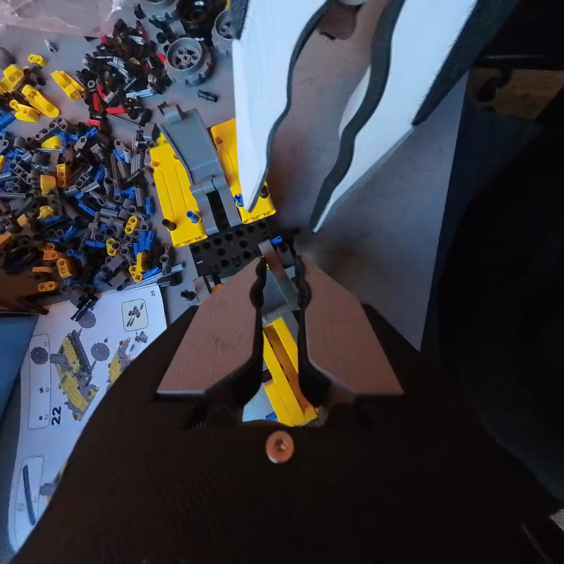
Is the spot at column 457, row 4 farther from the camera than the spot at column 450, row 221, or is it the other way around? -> The spot at column 450, row 221.
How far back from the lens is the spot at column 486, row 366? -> Roughly 20.2 centimeters.
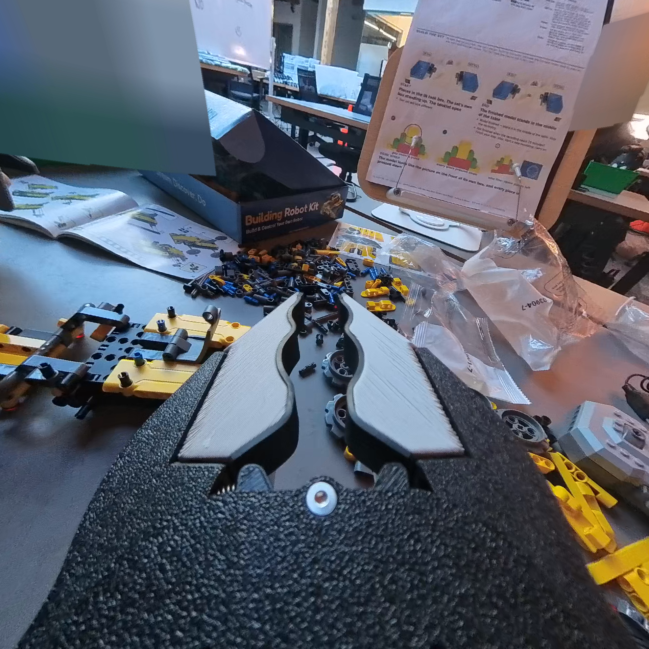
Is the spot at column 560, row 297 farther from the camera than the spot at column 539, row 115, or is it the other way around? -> The spot at column 539, row 115.
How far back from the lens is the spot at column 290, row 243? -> Roughly 39.9 centimeters.
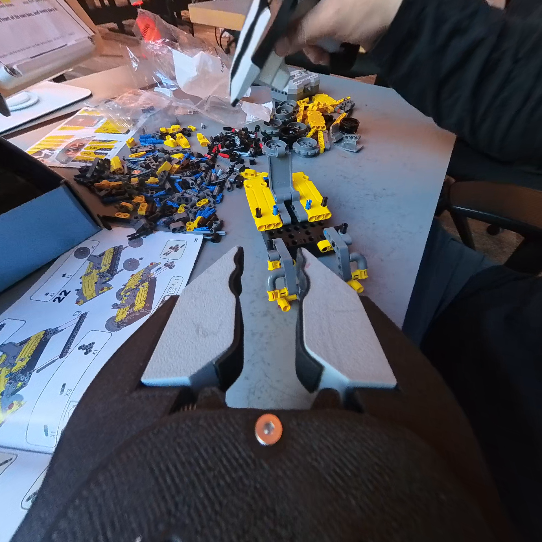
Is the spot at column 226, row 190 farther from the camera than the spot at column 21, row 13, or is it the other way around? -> The spot at column 21, row 13.
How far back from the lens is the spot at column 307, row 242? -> Roughly 19.8 centimeters.
